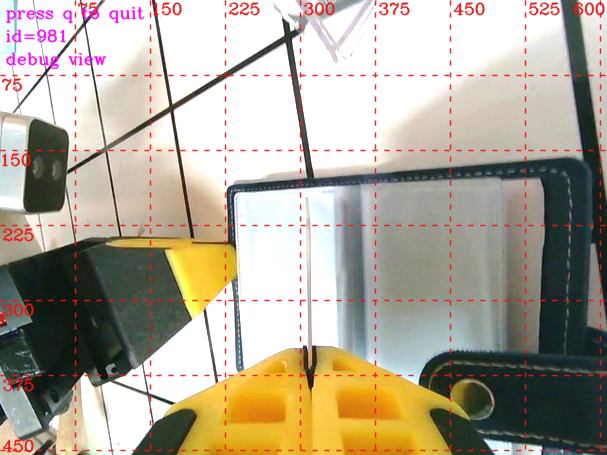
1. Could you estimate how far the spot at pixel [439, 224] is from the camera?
About 12.7 centimeters.
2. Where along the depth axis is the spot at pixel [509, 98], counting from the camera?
About 11.5 centimeters.
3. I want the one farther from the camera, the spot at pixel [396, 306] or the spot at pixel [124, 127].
The spot at pixel [124, 127].
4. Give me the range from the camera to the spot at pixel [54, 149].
About 18.2 centimeters.
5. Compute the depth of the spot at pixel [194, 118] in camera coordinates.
About 21.8 centimeters.
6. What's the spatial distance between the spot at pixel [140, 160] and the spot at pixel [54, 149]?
About 8.2 centimeters.
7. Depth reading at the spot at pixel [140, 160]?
About 26.3 centimeters.
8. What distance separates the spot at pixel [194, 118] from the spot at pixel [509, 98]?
About 16.5 centimeters.
